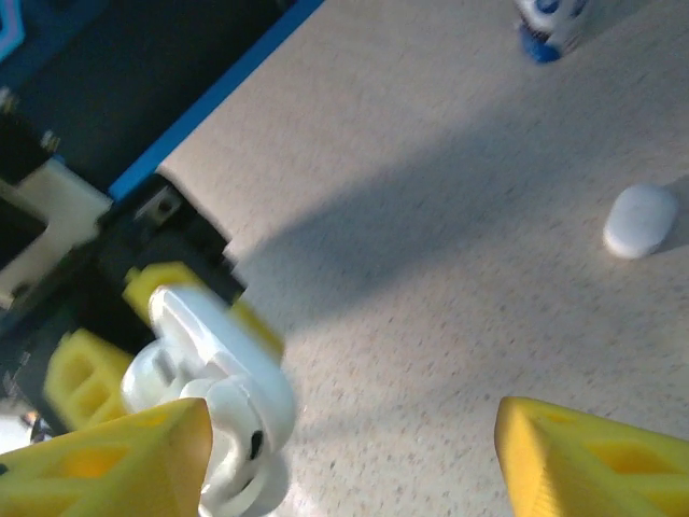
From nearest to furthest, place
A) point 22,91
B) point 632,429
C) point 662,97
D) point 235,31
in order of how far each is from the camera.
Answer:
point 632,429 → point 662,97 → point 22,91 → point 235,31

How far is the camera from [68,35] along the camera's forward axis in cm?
54.9

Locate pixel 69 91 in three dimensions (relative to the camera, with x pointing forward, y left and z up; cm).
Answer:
(58.1, 38.5, 23.9)

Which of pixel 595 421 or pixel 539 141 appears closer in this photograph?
pixel 595 421

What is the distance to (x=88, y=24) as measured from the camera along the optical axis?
55.6 cm

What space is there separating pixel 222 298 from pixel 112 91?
24.55 inches

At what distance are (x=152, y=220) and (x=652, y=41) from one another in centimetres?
49.8

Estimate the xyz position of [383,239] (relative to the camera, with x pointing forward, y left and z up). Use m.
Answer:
(0.427, -0.038, 0.023)

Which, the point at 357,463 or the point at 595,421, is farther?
the point at 357,463

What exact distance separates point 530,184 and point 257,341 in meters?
0.36

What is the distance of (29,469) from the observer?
6.3 centimetres

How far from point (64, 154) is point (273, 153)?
33.2cm

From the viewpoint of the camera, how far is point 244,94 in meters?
0.64

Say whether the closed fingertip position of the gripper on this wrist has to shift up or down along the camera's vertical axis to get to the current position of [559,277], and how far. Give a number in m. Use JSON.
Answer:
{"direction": "up", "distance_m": 0.023}

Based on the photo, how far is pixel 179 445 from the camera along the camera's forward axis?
0.08 metres

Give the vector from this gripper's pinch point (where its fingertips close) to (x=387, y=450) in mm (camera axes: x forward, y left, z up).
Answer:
(243, -31, -116)

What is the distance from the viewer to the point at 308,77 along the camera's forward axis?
0.60 metres

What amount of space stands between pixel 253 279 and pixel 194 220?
0.29 m

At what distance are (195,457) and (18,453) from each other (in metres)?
0.03

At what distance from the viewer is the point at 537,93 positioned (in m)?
0.44

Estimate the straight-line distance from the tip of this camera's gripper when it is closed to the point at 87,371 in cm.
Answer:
9.6

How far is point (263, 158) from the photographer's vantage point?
55.4cm

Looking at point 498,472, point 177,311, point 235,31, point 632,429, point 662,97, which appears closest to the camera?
point 632,429

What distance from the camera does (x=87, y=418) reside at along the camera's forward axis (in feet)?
0.42

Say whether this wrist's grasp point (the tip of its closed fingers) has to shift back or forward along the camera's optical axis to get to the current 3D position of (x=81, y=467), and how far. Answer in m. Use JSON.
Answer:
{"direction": "back", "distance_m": 0.021}

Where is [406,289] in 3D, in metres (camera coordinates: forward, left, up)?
(0.393, -0.056, -0.025)
